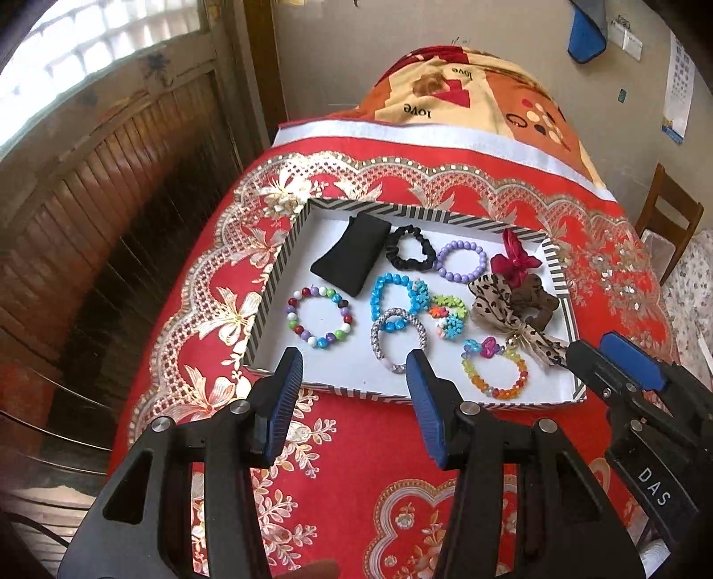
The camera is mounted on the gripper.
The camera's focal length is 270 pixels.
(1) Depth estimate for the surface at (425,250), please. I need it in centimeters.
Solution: 31.5 cm
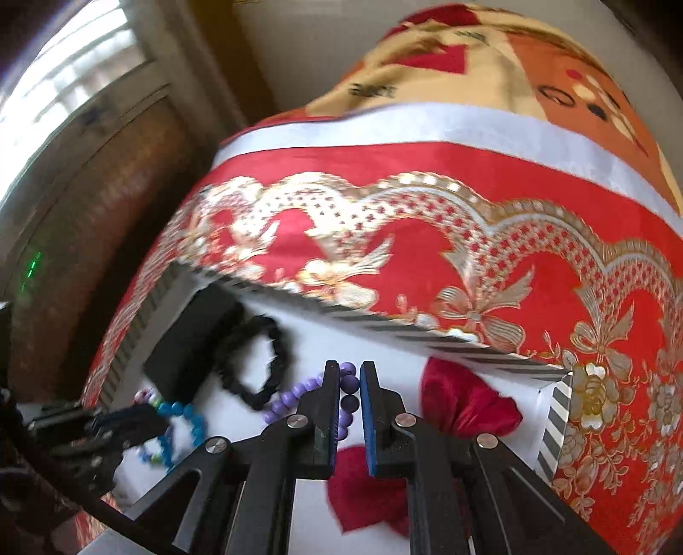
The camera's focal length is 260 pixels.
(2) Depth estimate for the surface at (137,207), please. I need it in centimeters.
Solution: 36.7 cm
